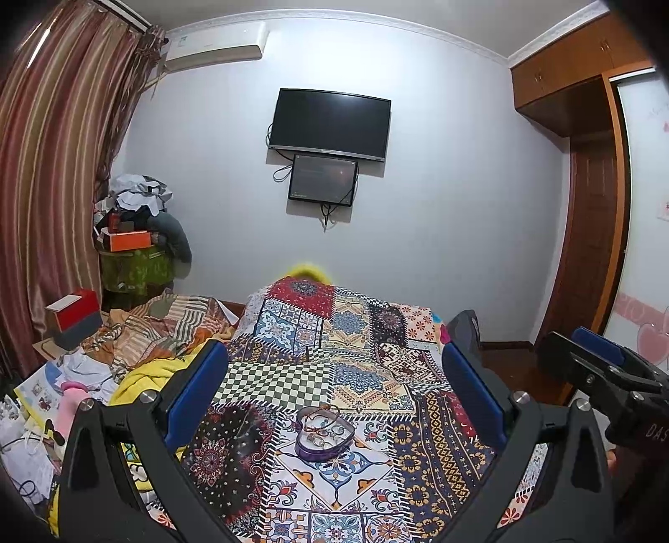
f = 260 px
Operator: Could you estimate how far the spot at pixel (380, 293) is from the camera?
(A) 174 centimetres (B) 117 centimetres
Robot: (A) 174 centimetres
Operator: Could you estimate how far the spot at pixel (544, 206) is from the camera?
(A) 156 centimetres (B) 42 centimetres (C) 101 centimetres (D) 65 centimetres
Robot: (A) 156 centimetres
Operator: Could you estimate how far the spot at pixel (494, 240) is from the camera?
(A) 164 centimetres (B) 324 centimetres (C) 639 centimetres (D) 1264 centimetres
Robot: (A) 164 centimetres
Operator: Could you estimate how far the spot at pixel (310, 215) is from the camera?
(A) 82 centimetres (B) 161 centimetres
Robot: (B) 161 centimetres
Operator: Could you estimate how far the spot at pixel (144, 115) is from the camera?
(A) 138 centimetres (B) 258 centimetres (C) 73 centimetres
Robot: (A) 138 centimetres
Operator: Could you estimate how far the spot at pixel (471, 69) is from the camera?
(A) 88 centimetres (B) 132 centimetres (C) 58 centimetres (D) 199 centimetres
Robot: (B) 132 centimetres
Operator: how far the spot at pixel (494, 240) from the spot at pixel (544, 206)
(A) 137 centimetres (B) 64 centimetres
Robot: (B) 64 centimetres
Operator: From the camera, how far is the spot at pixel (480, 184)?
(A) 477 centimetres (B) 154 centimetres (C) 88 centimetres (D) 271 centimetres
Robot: (B) 154 centimetres
